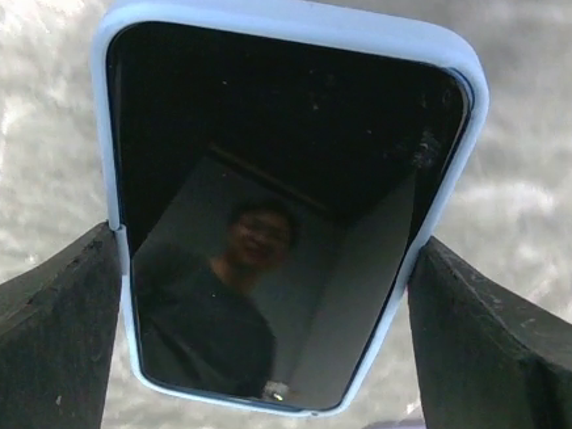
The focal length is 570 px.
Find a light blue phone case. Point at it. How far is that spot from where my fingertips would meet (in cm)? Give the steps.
Where the fingertips would meet: at (273, 240), depth ≈ 14.9 cm
Light blue phone case: at (160, 0), depth ≈ 9.6 cm
Forward = object depth - fingertip depth = 9.6 - 14.9 = -5.3 cm
Right of the fingertips ≈ -1.7 cm
Down from the fingertips ≈ -4.7 cm
Distance = √(forward² + right² + down²) = √((-5.3)² + (-1.7)² + (-4.7)²) = 7.3 cm
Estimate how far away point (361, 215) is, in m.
0.13
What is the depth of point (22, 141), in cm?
17.9
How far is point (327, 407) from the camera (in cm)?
17.8
